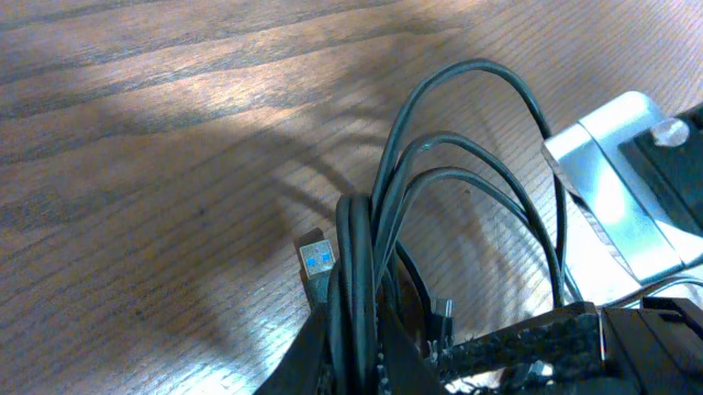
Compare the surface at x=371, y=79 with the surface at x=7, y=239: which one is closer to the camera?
The surface at x=7, y=239, by the look of it.
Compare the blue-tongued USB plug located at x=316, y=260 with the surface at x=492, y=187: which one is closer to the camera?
The blue-tongued USB plug located at x=316, y=260, by the look of it.
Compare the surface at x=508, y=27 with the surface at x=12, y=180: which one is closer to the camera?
The surface at x=12, y=180, by the look of it.
